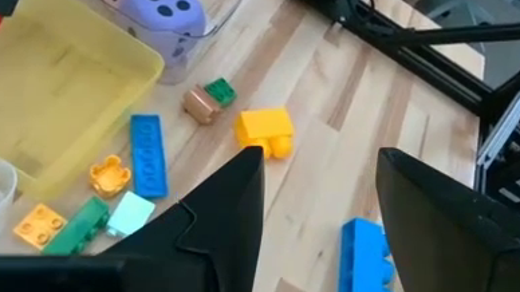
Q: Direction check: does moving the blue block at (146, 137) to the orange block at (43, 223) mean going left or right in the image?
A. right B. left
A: B. left
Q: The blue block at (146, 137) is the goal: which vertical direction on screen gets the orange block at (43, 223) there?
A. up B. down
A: A. up
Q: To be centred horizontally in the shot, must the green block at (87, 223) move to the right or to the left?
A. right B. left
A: A. right
